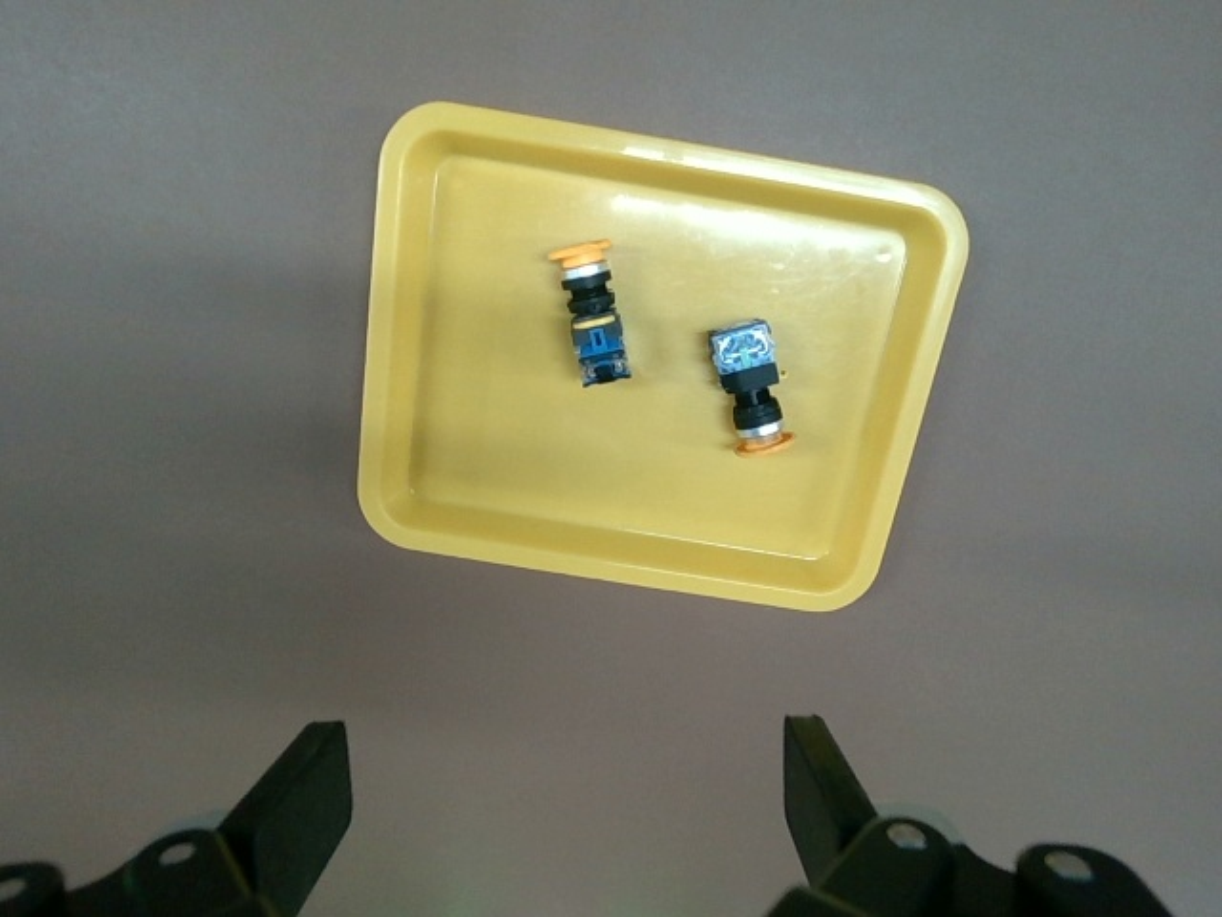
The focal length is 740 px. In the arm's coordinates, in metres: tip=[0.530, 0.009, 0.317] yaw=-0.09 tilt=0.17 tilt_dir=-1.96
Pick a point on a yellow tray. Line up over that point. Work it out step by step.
Yellow tray: pixel (493, 459)
Spot straight below the gripper: (617, 419)
Error right in the picture ≈ -0.081 m
Error up in the picture ≈ -0.026 m
Picture right, in the arm's axes = (cos(yaw), sin(yaw)) = (cos(-0.09), sin(-0.09)) = (0.996, -0.090)
Picture up, in the arm's axes = (-sin(yaw), cos(yaw)) = (0.090, 0.996)
Move = error right × picture right + error up × picture up = -0.081 × (0.996, -0.090) + (-0.026) × (0.090, 0.996) = (-0.083, -0.019) m
Target = tip + move = (0.530, 0.009) + (-0.083, -0.019) = (0.447, -0.010) m
Distance to move = √((-0.083)² + (-0.019)²) = 0.085 m
Lined up before moving (within 0.02 m)? 0.085 ≥ 0.02, so no
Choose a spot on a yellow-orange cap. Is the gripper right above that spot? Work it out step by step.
Yellow-orange cap: pixel (587, 253)
Spot straight below the gripper: (617, 419)
Error right in the picture ≈ -0.015 m
Error up in the picture ≈ 0.102 m
Picture right, in the arm's axes = (cos(yaw), sin(yaw)) = (cos(-0.09), sin(-0.09)) = (0.996, -0.090)
Picture up, in the arm's axes = (-sin(yaw), cos(yaw)) = (0.090, 0.996)
Move = error right × picture right + error up × picture up = -0.015 × (0.996, -0.090) + 0.102 × (0.090, 0.996) = (-0.006, 0.103) m
Target = tip + move = (0.530, 0.009) + (-0.006, 0.103) = (0.524, 0.112) m
Distance to move = √((-0.006)² + 0.103²) = 0.103 m
Lined up (within 0.02 m)? 0.103 ≥ 0.02, so no
